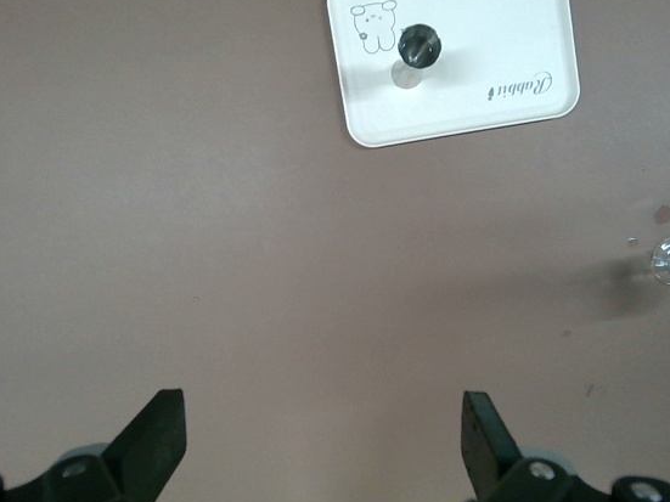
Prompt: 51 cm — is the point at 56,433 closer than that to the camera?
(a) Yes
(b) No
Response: b

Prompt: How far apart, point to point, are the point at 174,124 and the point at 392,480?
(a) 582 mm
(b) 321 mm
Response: a

